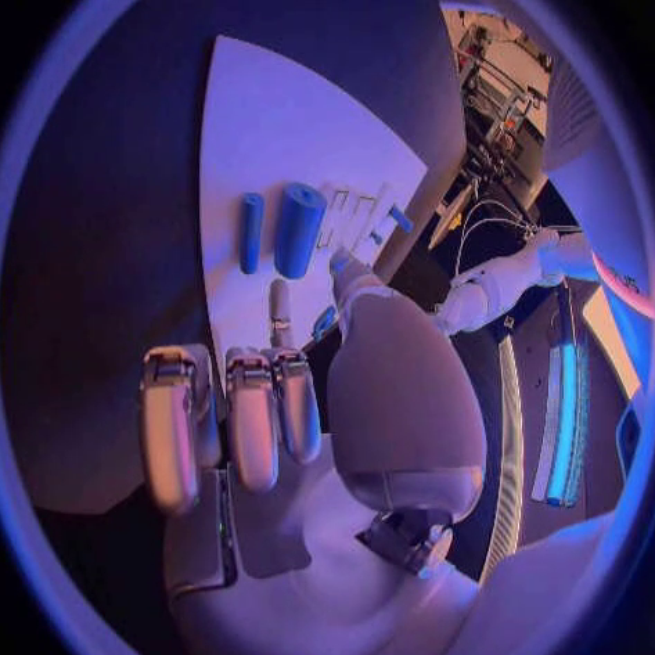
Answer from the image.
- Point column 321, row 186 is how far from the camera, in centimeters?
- That's 15.4 centimeters.
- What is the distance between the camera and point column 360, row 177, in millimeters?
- Around 183 millimeters.
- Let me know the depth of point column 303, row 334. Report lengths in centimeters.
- The camera is 39.1 centimeters from point column 303, row 334.
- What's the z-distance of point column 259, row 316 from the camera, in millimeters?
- 218 millimeters or so.
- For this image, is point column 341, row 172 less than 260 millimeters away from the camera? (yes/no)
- yes
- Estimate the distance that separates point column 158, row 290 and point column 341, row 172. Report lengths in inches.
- It comes to 6.9 inches.
